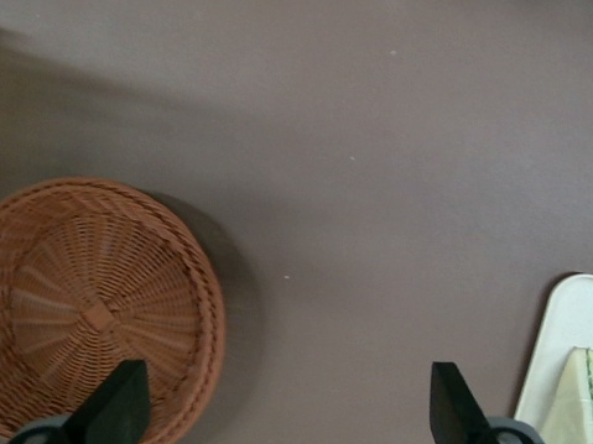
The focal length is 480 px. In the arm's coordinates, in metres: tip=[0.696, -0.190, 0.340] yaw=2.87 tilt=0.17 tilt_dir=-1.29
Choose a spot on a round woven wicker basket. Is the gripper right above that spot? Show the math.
Round woven wicker basket: at (82, 277)
Where the gripper would land: (345, 259)
Error right in the image ≈ -0.278 m
Error up in the image ≈ -0.016 m
Image right, in the arm's axes = (cos(yaw), sin(yaw)) = (cos(2.87), sin(2.87)) = (-0.963, 0.268)
Image up, in the arm's axes = (-sin(yaw), cos(yaw)) = (-0.268, -0.963)
Move = error right × image right + error up × image up = -0.278 × (-0.963, 0.268) + (-0.016) × (-0.268, -0.963) = (0.272, -0.059) m
Goal = tip + move = (0.696, -0.190) + (0.272, -0.059) = (0.968, -0.249) m
Distance to move = √(0.272² + (-0.059)²) = 0.278 m
Lined up (within 0.02 m)? 0.278 ≥ 0.02, so no
